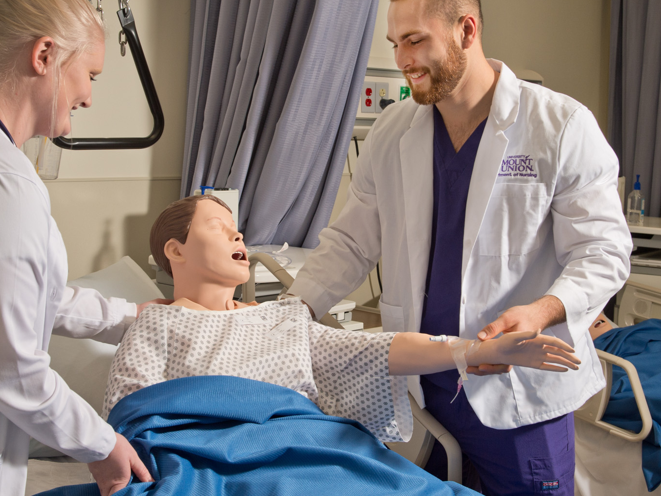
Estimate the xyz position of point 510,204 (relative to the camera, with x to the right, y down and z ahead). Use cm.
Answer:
(41, -10, 180)

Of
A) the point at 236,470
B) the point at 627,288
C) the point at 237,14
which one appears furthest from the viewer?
the point at 627,288

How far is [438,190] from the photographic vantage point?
191 centimetres

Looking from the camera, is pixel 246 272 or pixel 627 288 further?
pixel 627 288

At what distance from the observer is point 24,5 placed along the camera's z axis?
3.91 feet

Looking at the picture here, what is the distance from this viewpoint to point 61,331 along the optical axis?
1.72 metres

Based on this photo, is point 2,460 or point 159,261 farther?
point 159,261

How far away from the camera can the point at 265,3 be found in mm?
2592

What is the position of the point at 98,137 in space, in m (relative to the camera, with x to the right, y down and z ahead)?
(-0.79, -0.38, 2.67)

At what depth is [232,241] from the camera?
1993 millimetres

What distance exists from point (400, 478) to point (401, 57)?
3.11ft

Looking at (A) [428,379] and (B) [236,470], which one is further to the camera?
(A) [428,379]

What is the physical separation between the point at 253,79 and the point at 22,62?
4.87 feet

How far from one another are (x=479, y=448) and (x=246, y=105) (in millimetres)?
1392

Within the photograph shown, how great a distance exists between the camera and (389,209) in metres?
2.00

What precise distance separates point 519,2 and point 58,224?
2740 millimetres

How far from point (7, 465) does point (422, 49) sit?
47.4 inches

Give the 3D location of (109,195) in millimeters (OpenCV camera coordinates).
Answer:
(-782, -188, 2784)

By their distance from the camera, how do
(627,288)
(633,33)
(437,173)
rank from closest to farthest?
(437,173) → (627,288) → (633,33)

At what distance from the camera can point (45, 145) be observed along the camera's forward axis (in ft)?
7.38

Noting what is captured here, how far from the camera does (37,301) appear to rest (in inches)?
44.4

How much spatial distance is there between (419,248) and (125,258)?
0.99 meters

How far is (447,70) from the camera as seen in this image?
71.3 inches
